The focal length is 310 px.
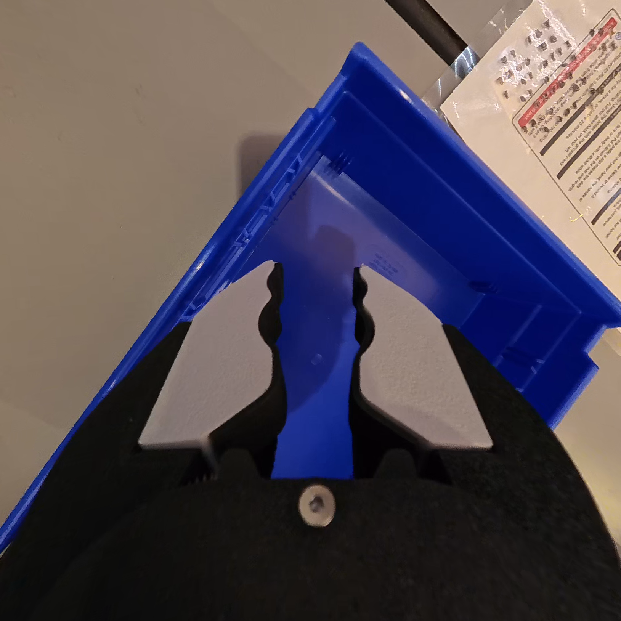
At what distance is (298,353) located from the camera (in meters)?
0.251

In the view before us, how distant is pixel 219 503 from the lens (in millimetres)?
51

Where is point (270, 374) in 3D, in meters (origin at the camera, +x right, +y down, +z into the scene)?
(-0.010, 0.015, 0.077)

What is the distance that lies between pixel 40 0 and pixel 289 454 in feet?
1.164

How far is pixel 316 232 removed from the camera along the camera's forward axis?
233mm

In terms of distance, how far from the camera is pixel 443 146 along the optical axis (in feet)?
0.466

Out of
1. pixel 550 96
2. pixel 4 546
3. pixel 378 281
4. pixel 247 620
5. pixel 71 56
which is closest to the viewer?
pixel 247 620

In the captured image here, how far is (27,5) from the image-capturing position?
0.593ft

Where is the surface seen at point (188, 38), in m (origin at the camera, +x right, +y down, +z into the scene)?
(-0.081, -0.182, 0.196)

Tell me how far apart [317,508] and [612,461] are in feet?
1.663

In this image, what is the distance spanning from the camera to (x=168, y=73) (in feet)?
0.652

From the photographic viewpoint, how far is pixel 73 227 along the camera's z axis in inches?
8.32

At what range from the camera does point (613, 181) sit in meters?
0.263

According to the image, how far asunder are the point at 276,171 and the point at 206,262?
0.051m

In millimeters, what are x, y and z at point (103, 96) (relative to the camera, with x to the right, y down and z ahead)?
(-135, -141, 197)

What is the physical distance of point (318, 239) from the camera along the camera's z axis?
0.234 metres

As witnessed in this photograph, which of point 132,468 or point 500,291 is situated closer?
point 132,468

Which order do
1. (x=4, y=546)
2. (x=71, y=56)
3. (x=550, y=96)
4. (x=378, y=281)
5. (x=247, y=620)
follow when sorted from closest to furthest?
1. (x=247, y=620)
2. (x=378, y=281)
3. (x=4, y=546)
4. (x=71, y=56)
5. (x=550, y=96)

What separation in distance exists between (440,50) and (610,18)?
0.507ft

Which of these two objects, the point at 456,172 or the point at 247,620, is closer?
the point at 247,620

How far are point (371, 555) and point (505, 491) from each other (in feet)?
0.091

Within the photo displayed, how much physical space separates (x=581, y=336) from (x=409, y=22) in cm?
25.1
